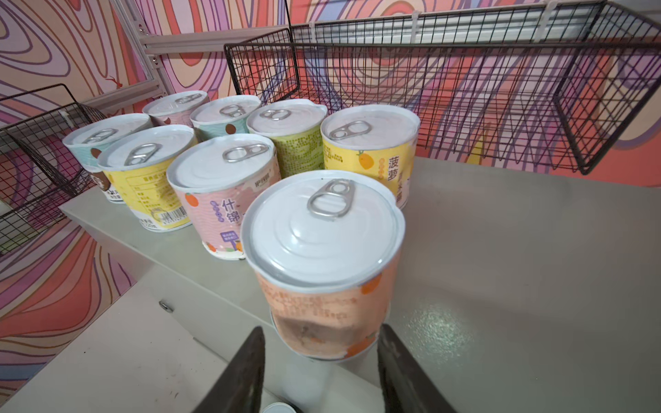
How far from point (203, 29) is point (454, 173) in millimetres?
563

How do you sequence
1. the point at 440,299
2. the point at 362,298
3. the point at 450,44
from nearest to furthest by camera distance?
the point at 362,298 → the point at 440,299 → the point at 450,44

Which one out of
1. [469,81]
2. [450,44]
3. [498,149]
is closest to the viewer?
[450,44]

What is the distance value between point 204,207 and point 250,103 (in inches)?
5.90

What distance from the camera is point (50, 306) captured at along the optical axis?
526 millimetres

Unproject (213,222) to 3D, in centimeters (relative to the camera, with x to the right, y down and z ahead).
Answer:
(-6.8, 1.1, 15.3)

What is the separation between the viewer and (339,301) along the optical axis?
0.282 feet

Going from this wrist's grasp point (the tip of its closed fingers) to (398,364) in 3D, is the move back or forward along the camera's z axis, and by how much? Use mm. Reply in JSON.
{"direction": "back", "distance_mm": 23}

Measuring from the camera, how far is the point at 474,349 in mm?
117

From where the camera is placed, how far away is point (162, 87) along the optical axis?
618 mm

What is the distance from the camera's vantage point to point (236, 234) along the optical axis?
0.16 m

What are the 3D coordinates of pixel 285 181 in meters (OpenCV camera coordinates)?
(-0.017, -0.012, 0.124)

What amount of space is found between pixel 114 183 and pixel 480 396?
261 millimetres

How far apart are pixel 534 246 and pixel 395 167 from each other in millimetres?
106

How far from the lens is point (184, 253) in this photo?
188 millimetres

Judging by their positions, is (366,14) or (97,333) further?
(97,333)

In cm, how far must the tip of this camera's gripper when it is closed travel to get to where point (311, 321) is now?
0.6

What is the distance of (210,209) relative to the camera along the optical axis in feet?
0.48

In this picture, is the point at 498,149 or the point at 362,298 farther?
the point at 498,149

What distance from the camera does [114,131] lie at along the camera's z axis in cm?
23.2

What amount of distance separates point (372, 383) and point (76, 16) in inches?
30.16

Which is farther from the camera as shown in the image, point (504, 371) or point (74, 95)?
point (74, 95)

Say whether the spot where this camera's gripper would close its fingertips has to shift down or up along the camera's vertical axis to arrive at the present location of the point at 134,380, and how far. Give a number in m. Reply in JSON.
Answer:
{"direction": "down", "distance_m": 0.266}

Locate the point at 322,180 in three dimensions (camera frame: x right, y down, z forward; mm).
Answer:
(3, -12, 122)

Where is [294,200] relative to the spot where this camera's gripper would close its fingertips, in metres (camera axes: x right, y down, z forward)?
(-0.010, -0.053, 0.021)

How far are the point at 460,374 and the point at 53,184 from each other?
719 mm

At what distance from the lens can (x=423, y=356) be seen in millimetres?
117
